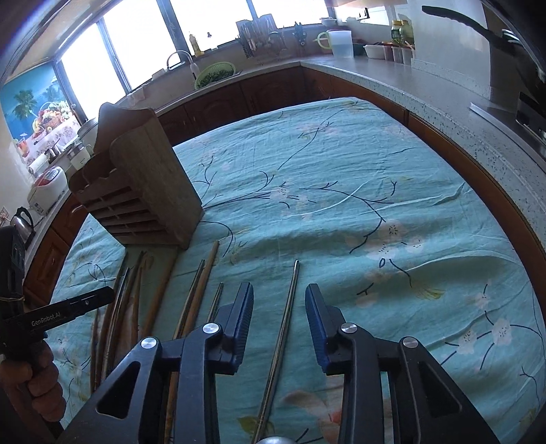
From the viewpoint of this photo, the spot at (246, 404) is 10.8 cm away.
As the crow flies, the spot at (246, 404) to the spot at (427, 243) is 18.8 cm.
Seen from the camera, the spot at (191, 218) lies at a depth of 22.4 cm.
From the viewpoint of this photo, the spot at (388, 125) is 28.0 cm away.
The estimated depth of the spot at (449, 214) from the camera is 15.4 cm.
